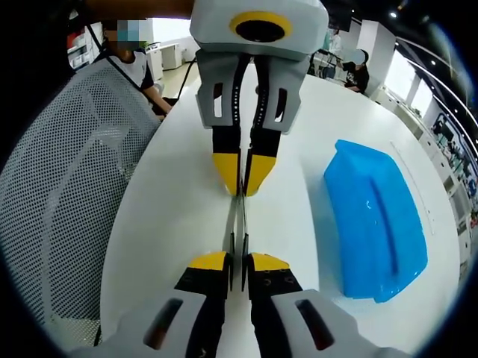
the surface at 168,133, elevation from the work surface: 0.0 inches.
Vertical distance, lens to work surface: 5.3 inches.
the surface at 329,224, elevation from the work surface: 0.0 inches.
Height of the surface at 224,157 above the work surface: 1.7 inches.
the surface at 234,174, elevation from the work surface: 1.2 inches.
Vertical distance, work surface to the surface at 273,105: 3.3 inches.
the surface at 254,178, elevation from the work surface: 1.1 inches.
